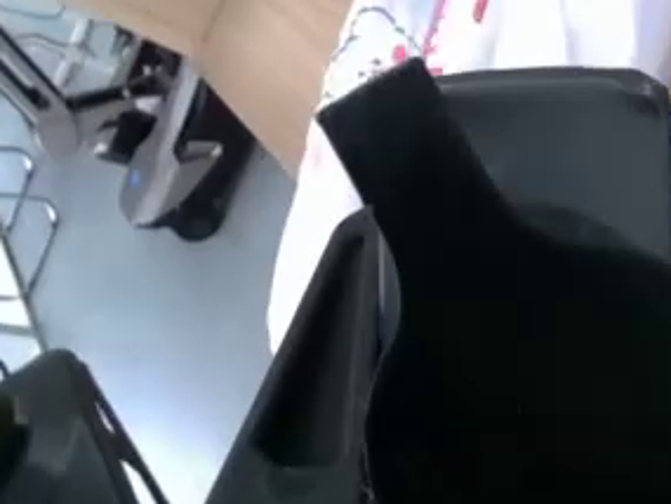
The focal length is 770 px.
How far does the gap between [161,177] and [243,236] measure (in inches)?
9.66

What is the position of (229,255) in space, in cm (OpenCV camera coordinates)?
(-26.4, 0.8, 205.3)

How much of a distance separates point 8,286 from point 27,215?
13.19 inches

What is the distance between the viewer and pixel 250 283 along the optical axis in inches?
76.36

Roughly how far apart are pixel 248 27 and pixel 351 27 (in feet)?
0.929

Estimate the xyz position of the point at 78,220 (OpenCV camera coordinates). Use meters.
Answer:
(-0.897, -0.113, 2.892)

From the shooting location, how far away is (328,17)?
65.3 cm

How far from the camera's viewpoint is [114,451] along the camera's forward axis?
1.729 feet

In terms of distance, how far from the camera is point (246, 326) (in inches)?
75.21

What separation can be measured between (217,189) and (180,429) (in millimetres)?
626

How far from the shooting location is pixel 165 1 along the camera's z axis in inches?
31.05

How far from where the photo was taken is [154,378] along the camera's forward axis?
217.5 cm

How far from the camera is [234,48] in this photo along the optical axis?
2.534 ft

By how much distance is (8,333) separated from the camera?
9.616 feet

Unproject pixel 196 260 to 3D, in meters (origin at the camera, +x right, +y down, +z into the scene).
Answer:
(-0.368, 0.022, 2.173)

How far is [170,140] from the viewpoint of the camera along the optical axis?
1955 millimetres

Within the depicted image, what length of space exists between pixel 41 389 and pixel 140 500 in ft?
0.420
